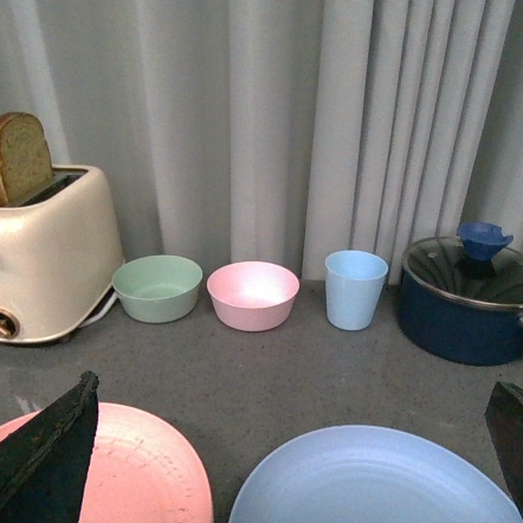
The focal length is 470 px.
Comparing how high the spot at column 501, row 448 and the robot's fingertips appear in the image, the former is lower.
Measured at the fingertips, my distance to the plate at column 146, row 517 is 12.3 inches.
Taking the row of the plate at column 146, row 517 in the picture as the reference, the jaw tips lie above it.
